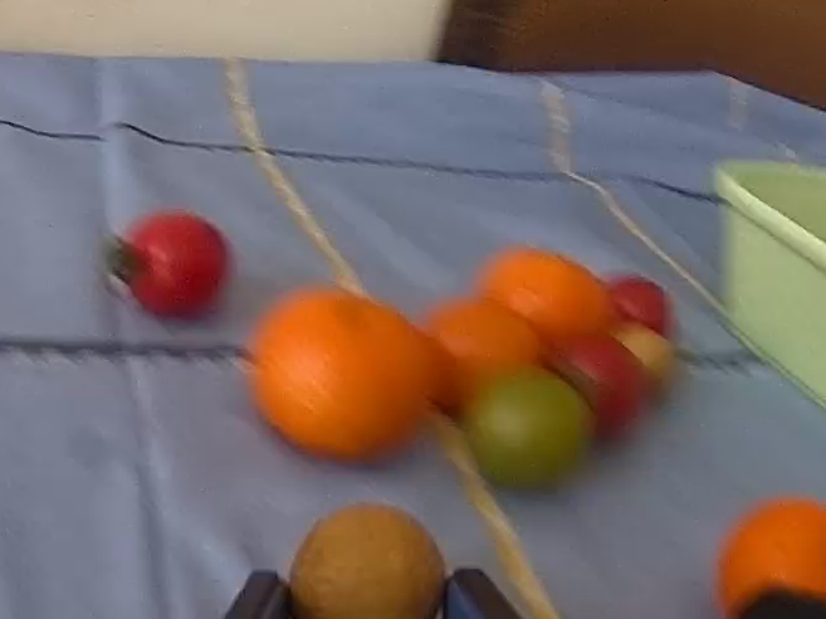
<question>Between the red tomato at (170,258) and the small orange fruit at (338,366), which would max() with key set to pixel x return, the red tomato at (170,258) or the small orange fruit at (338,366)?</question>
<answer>the small orange fruit</answer>
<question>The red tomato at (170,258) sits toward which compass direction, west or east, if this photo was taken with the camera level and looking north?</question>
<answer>west</answer>
